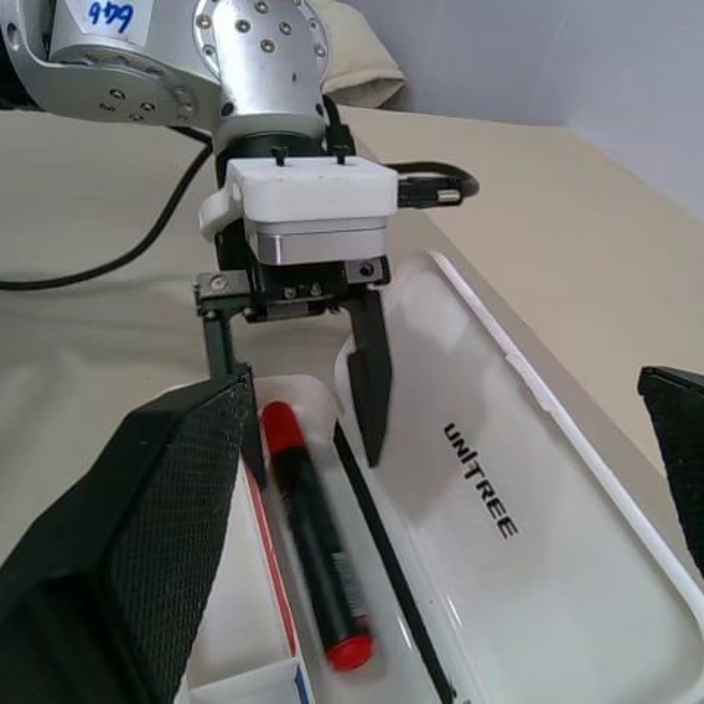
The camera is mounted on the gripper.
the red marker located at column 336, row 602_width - 0.7 inches
